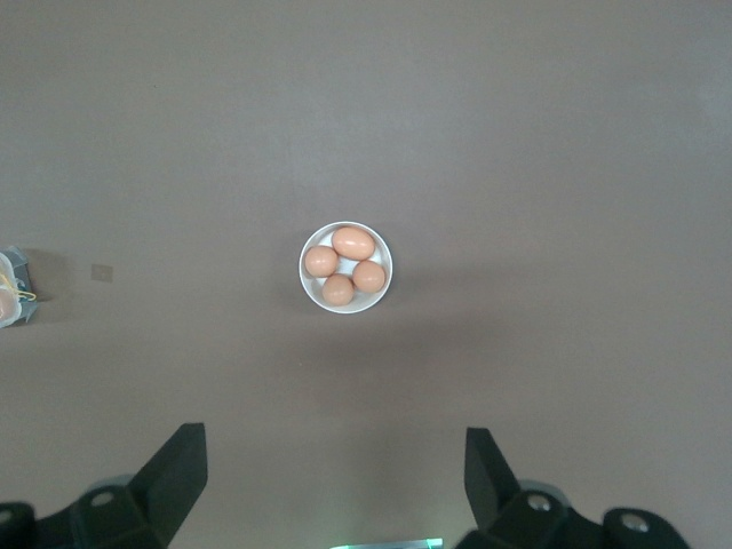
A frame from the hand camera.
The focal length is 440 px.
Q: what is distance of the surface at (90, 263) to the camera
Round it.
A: Approximately 61 cm.
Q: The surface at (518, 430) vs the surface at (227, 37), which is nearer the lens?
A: The surface at (227, 37) is nearer.
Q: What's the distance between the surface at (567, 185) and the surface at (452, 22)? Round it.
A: Just about 26 cm.
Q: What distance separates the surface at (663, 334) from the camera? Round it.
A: About 64 cm from the camera.
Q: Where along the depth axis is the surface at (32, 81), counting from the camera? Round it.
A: Depth: 57 cm.
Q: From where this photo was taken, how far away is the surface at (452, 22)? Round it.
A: 56 cm from the camera.
